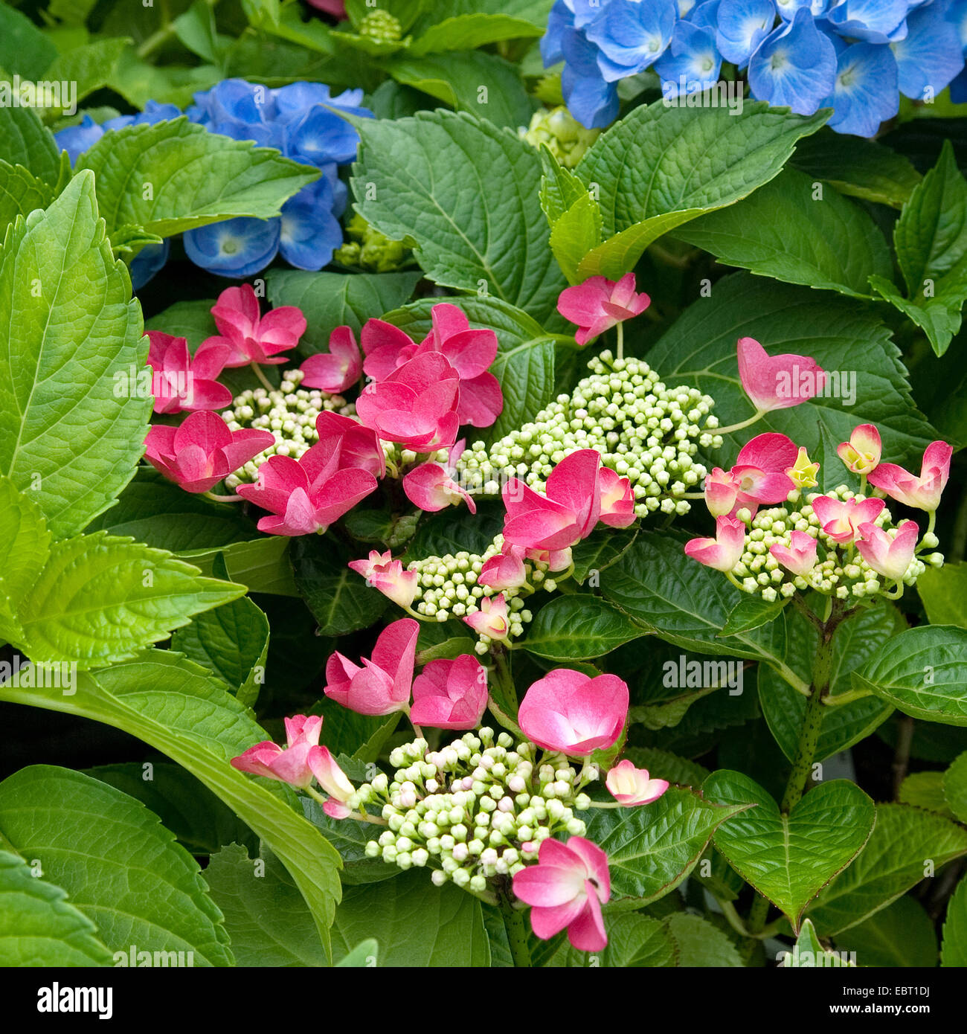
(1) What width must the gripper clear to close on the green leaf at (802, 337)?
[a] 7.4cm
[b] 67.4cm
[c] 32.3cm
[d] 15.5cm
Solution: a
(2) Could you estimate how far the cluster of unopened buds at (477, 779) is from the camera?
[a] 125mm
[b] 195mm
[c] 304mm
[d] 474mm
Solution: d
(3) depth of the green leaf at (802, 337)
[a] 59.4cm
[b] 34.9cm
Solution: a
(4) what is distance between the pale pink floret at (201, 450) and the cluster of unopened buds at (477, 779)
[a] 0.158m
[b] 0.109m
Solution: a
